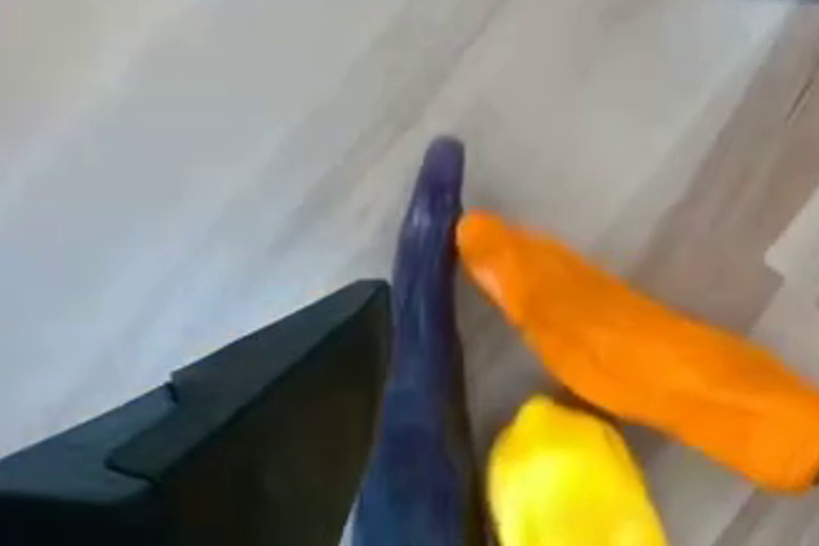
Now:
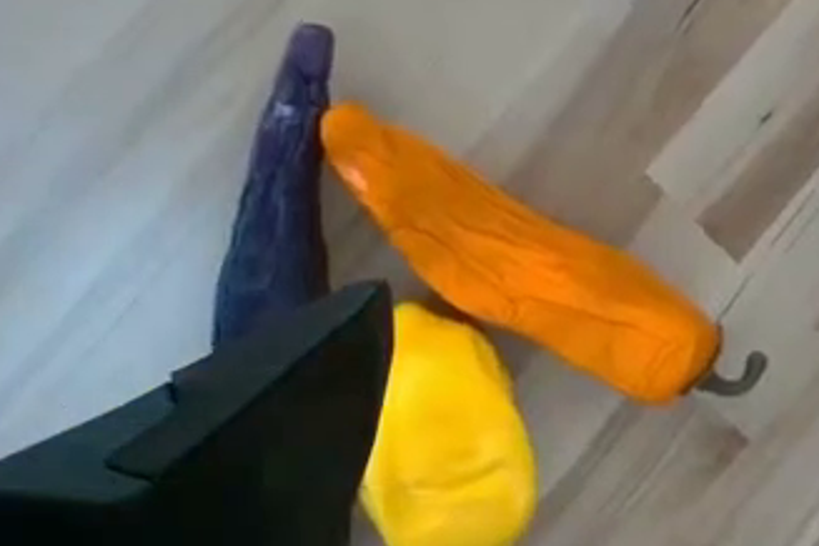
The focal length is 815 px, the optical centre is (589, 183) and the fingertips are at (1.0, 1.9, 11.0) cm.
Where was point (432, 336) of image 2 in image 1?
[564, 430]
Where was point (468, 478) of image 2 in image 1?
out of view
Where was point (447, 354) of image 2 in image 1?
[579, 447]
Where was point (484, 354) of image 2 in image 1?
[616, 447]
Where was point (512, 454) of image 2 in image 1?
out of view
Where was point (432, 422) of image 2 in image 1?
[569, 516]
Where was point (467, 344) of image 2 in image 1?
[598, 437]
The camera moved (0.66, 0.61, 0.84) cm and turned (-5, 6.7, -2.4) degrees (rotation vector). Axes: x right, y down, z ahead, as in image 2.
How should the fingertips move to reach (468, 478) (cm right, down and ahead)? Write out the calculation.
Same point in image 1: out of view, so can't triangulate
Depth by eye ≈ 19.7 cm
Right of the camera = (x - centre x) × depth / focal length = (468 - 589) × 19.7 / 815 = -2.9 cm
Down from the camera = (y - centre y) × depth / focal length = (478 - 183) × 19.7 / 815 = 7.1 cm
From the fingertips = (right, down, depth) - fingertips = (-2.9, 7.1, 19.7) - (1.0, 1.9, 11.0) = (-3.9, 5.2, 8.7) cm
Between the fingers? no
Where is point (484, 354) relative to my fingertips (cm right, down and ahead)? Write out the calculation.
Same point in image 1: (616, 447)
Lens distortion: small
Corrected for the turn = (616, 447) rotated by (5, -6.7, 2.4) degrees = (512, 370)
Shift in x = 512 - 484 = 28 px
Pixels from centre = 512 - 589 = -77 px
Depth = (focal length × move right - pixels from centre × move ahead) / shift = (815 × 0.66 - (-77) × 0.84) / 28 = (537.9 - (-64.68)) / 28 = 602.58 / 28 = 21.5 cm
Right of the camera = (x - centre x) × depth / focal length = (484 - 589) × 21.5 / 815 = -2.8 cm
Down from the camera = (y - centre y) × depth / focal length = (354 - 183) × 21.5 / 815 = 4.5 cm
From the fingertips = (right, down, depth) - fingertips = (-2.8, 4.5, 21.5) - (1.0, 1.9, 11.0) = (-3.8, 2.6, 10.5) cm
Between the fingers? no
